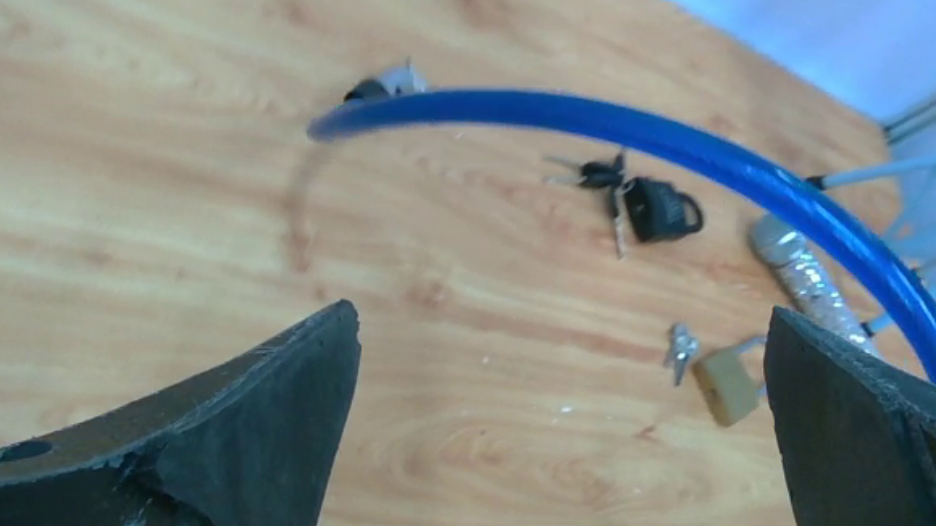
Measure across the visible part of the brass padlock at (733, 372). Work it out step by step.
Real size ≈ 5.8 cm
Endpoints: (725, 348), (748, 415)
Size in the image = √((748 − 725)² + (415 − 348)²) = 71 px
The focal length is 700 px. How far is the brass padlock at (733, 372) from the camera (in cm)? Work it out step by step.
Distance from the camera = focal length × real size / size in the image = 700 × 5.8 / 71 = 57.2 cm
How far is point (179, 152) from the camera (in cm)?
40.4
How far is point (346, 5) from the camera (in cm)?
52.0
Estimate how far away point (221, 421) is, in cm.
8.9
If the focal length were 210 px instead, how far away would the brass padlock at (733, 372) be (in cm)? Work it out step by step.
Distance from the camera = focal length × real size / size in the image = 210 × 5.8 / 71 = 17.2 cm
